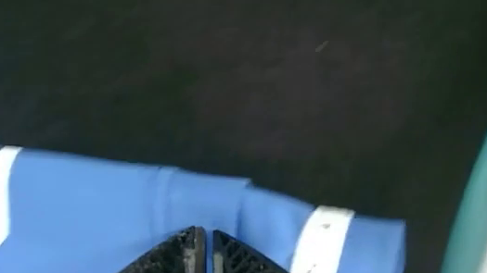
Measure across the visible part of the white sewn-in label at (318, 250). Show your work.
Real size: about 1.4 cm
Edge pixels: (297, 244), (340, 257)
Size in pixels = sqrt((340 - 297)^2 + (257 - 244)^2) = 45 px
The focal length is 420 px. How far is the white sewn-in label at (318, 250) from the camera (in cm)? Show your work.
Depth = focal length * real size / size in pixels = 420 * 1.4 / 45 = 13.1 cm
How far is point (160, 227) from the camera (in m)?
0.132
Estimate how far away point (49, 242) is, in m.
0.133
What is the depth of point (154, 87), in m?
0.144
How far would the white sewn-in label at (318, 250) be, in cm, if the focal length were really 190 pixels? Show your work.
Depth = focal length * real size / size in pixels = 190 * 1.4 / 45 = 5.9 cm
